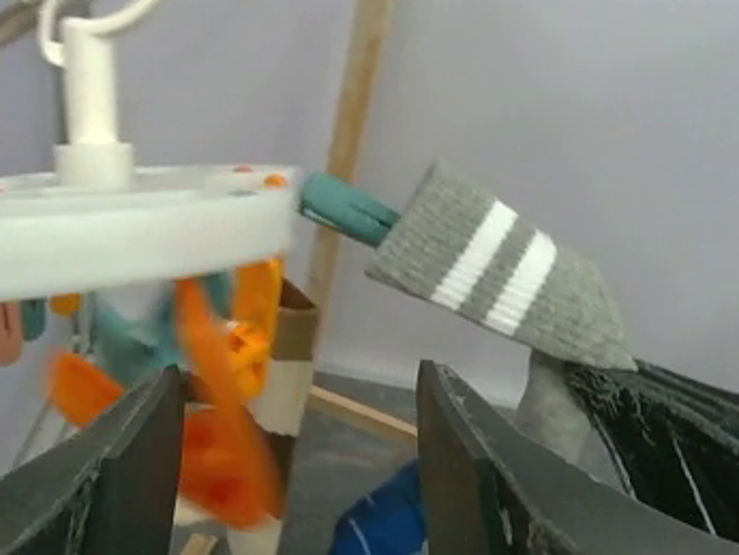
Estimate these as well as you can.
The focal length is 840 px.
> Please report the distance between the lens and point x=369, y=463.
around 85.4 centimetres
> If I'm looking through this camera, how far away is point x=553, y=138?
around 78.7 centimetres
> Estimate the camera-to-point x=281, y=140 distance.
around 80.9 centimetres
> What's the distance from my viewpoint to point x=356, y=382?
around 94.3 centimetres
